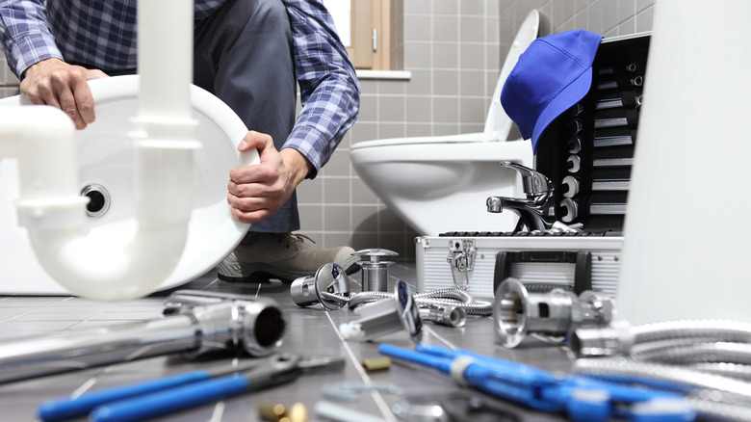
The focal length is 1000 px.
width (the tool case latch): 4 centimetres
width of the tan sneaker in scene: 9 centimetres
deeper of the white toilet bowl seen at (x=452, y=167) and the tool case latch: the white toilet bowl
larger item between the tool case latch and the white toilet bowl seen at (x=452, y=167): the white toilet bowl
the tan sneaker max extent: 26 centimetres
